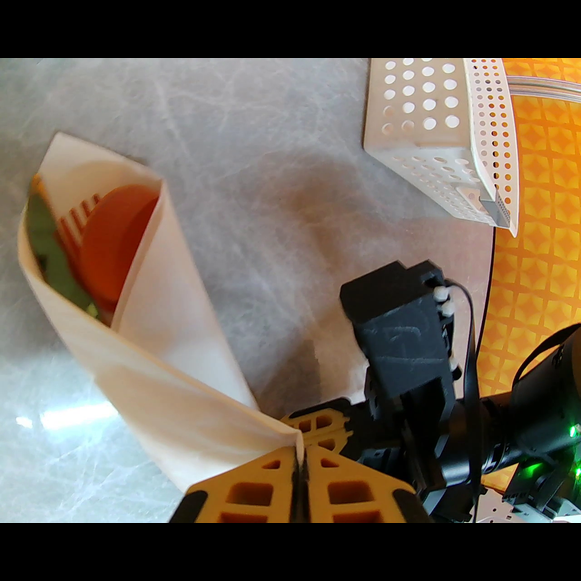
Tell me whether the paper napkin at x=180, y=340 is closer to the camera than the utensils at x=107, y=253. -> no
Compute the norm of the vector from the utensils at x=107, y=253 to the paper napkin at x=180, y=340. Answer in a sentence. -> The distance of the utensils at x=107, y=253 from the paper napkin at x=180, y=340 is about 46 millimetres.
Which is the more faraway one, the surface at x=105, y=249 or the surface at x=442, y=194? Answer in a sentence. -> Between the surface at x=105, y=249 and the surface at x=442, y=194, the more distant from the lens is the surface at x=442, y=194.
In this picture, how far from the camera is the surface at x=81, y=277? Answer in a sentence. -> Measured from the camera, the surface at x=81, y=277 is 92 millimetres away.
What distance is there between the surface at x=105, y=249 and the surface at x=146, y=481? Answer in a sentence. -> The straight-line distance between the surface at x=105, y=249 and the surface at x=146, y=481 is 127 millimetres.
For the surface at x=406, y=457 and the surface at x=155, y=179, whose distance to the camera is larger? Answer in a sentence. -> Of the surface at x=406, y=457 and the surface at x=155, y=179, the more distant from the viewpoint is the surface at x=406, y=457.
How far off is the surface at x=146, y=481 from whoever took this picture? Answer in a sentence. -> From the lens, the surface at x=146, y=481 is about 132 millimetres away.
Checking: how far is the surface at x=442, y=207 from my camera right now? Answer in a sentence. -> By my estimate, the surface at x=442, y=207 is 279 millimetres from the camera.
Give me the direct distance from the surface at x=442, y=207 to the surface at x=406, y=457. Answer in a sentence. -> As the crow flies, the surface at x=442, y=207 to the surface at x=406, y=457 is 250 millimetres.
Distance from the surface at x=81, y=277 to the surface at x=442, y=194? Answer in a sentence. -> The straight-line distance between the surface at x=442, y=194 and the surface at x=81, y=277 is 262 millimetres.
